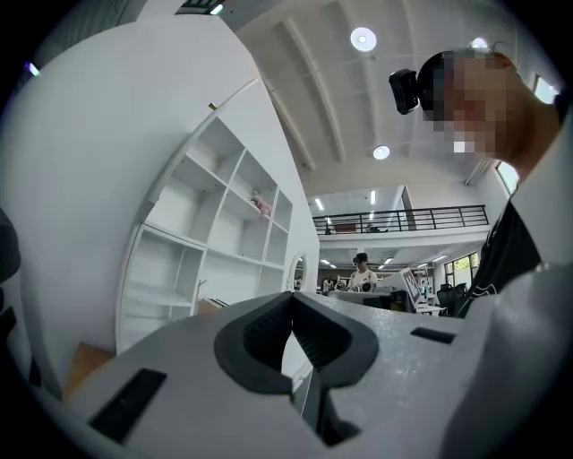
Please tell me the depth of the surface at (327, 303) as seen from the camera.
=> Roughly 8.3 cm.
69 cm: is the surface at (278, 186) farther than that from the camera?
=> Yes
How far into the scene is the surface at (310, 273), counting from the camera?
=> Estimated at 235.5 cm.
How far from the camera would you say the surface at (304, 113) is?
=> Its depth is about 396.6 cm.
